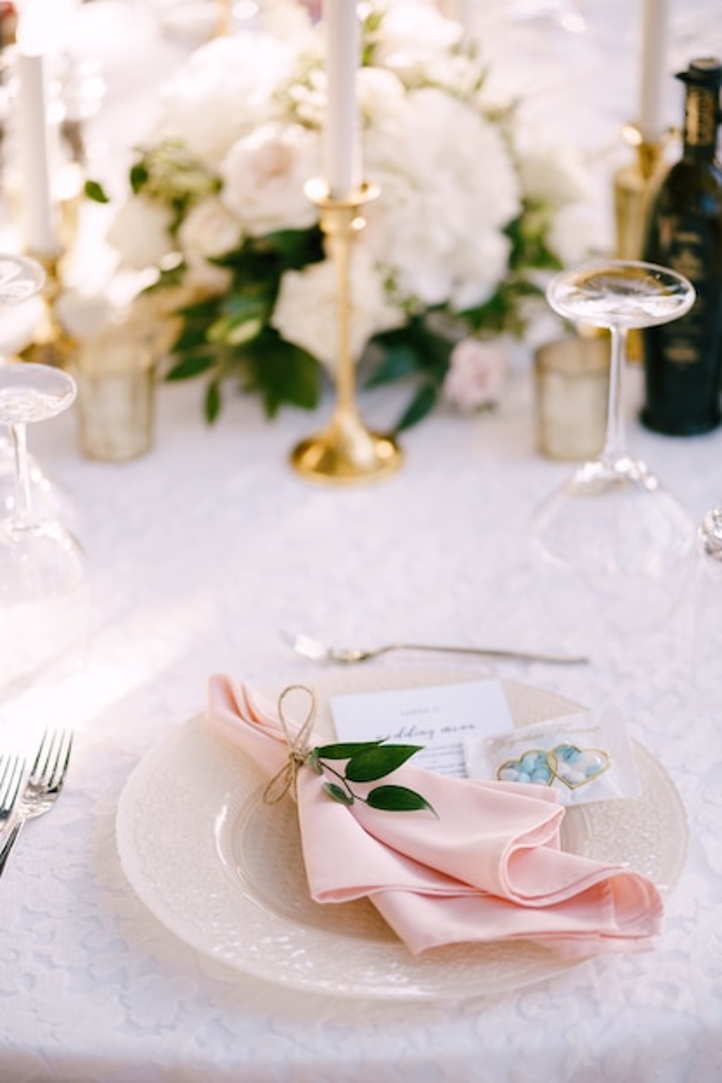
Estimate the tall white candle at [35, 154]'s real width, not how big it looks in the image.
Roughly 2 cm.

What's the overall length of the gold candlestick holder at [347, 422]?
Roughly 22 cm.

Do you know how wide the folded pink napkin at [451, 853] is?
Roughly 10 cm.

Which is greater in size, the folded pink napkin at [451, 853] or the textured white plate at [262, 860]?
The textured white plate.

What distance is there between the wine glass at [615, 488] and the textured white plate at [262, 860]?
Roughly 37 cm.

Could you figure out which of the gold candlestick holder at [347, 422] and the silver fork at [361, 654] is farther away?
The gold candlestick holder.

How far is the textured white plate at [262, 860] from where the picture was taken?
Roughly 136 cm.

